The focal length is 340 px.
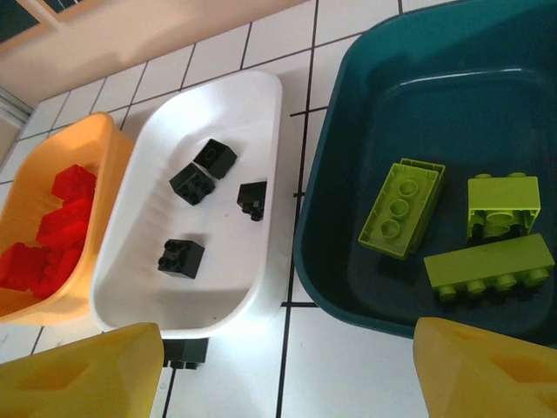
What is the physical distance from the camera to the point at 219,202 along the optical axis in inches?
13.77

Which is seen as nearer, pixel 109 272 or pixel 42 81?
pixel 109 272

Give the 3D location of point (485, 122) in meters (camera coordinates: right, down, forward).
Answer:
(0.162, -0.071, 0.267)

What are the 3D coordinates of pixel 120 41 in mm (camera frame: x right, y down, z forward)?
(-256, -278, 553)

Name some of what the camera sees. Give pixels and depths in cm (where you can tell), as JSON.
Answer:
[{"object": "dark teal tray", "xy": [487, 96], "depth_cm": 27.5}, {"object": "white tray", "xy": [235, 287], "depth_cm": 29.7}, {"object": "orange tray", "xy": [100, 148]}]

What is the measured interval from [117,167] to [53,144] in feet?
0.48

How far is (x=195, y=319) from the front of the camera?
29.9 centimetres

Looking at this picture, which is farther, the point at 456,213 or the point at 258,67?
the point at 258,67

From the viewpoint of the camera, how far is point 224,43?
1.622 ft

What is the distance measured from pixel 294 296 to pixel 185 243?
0.11m

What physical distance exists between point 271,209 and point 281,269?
0.166 ft

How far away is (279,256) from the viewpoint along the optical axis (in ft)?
0.83

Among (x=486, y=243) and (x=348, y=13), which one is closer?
(x=486, y=243)

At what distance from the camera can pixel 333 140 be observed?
25.6 centimetres

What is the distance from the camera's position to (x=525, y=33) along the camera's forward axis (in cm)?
24.9

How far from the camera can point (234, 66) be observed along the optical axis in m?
0.46

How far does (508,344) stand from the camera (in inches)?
2.85

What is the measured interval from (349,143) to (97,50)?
0.52 meters
